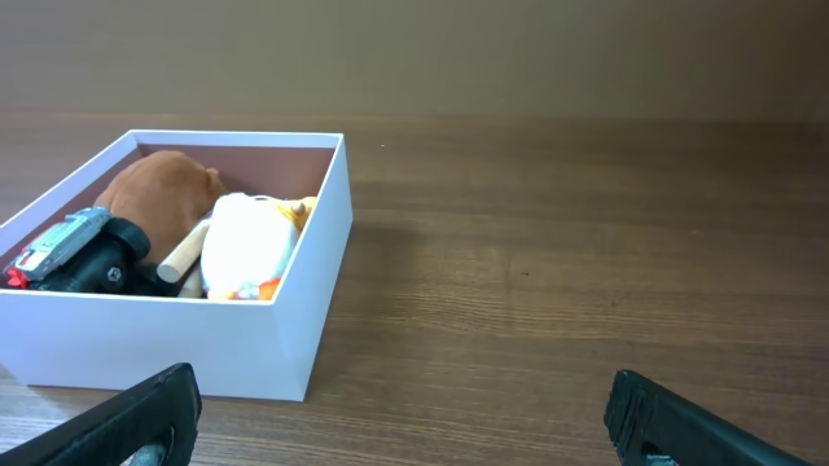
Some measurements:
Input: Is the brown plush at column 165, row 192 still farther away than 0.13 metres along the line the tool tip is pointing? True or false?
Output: True.
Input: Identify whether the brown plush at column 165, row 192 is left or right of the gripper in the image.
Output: Left.
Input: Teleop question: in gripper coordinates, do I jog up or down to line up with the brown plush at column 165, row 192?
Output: Down.
